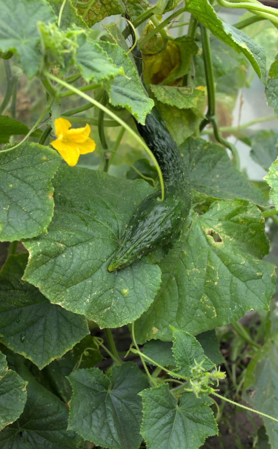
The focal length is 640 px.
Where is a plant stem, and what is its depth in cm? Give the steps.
Location: (117, 120)
Edges: (46, 72), (163, 184)
Size in the image = √((163 − 46)² + (184 − 72)²) = 162 px
True size ≈ 15.8 cm
Depth = focal length × true size ÷ size in the image = 640 × 15.8 ÷ 162 = 62.4 cm
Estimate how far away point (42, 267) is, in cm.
72.3
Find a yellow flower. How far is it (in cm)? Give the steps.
Location: (72, 141)
Edges: (55, 119), (82, 154)
Size in the image = √((82 − 55)² + (154 − 119)²) = 44 px
True size ≈ 4.8 cm
Depth = focal length × true size ÷ size in the image = 640 × 4.8 ÷ 44 = 69.8 cm
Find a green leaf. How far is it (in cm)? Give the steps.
Location: (91, 249)
Edges: (82, 169), (102, 326)
Size in the image = √((102 − 82)² + (326 − 169)²) = 158 px
True size ≈ 18.9 cm
Depth = focal length × true size ÷ size in the image = 640 × 18.9 ÷ 158 = 76.6 cm
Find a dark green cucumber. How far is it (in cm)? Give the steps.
Location: (152, 210)
Edges: (140, 257), (156, 110)
Size in the image = √((156 − 140)² + (257 − 110)²) = 148 px
True size ≈ 18.6 cm
Depth = focal length × true size ÷ size in the image = 640 × 18.6 ÷ 148 = 80.4 cm
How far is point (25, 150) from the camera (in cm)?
75.0
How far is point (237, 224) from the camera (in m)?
0.867
